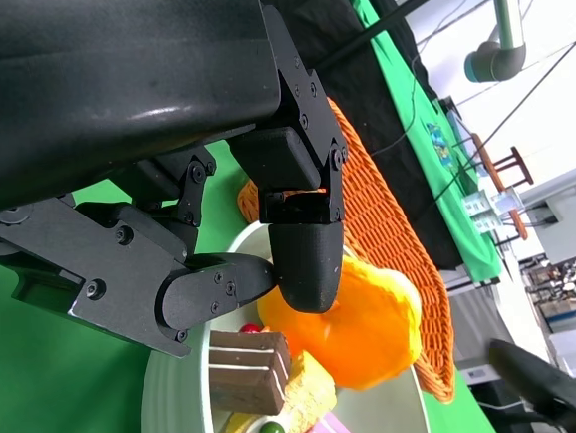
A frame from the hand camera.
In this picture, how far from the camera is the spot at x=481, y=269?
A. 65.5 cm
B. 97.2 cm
B
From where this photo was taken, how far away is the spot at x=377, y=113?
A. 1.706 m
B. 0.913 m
B
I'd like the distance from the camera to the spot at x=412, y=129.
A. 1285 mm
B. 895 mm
B
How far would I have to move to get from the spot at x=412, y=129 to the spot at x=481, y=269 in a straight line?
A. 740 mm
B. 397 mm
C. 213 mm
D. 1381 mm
B
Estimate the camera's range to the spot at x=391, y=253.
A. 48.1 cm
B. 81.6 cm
A
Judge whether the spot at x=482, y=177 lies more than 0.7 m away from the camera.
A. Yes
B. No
A
